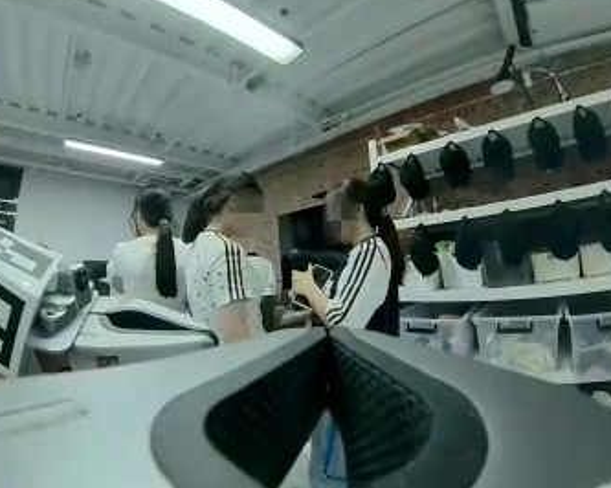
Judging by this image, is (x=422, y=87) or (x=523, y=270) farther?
(x=422, y=87)

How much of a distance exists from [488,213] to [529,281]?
0.392m

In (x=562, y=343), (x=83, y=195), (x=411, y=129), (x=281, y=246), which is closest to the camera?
(x=562, y=343)

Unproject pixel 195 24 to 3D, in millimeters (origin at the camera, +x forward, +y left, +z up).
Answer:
(1525, 823, 1502)

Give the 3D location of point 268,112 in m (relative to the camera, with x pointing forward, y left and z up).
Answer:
(2.863, 0.434, 1.451)

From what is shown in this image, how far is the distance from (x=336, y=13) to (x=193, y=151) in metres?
3.148

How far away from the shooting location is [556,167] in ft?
3.016

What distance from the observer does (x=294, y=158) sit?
127.12 inches

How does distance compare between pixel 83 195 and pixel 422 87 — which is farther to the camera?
pixel 83 195

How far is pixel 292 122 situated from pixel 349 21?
1.618 meters

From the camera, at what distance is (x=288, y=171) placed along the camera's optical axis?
10.810 ft

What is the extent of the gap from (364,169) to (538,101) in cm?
154.6

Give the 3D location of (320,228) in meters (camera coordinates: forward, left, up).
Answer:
(2.264, -0.119, 0.125)

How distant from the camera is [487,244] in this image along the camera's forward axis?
1.229 metres

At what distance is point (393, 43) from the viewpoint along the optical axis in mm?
1732

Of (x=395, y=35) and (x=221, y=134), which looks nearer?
(x=395, y=35)

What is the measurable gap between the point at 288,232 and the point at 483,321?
180.5 centimetres

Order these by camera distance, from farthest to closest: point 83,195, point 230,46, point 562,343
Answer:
1. point 83,195
2. point 230,46
3. point 562,343

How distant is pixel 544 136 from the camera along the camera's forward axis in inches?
35.13

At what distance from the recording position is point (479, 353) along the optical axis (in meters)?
1.218

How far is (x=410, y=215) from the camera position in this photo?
1944mm

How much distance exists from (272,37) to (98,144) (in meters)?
2.785

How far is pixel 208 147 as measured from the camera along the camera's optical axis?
3.820 metres
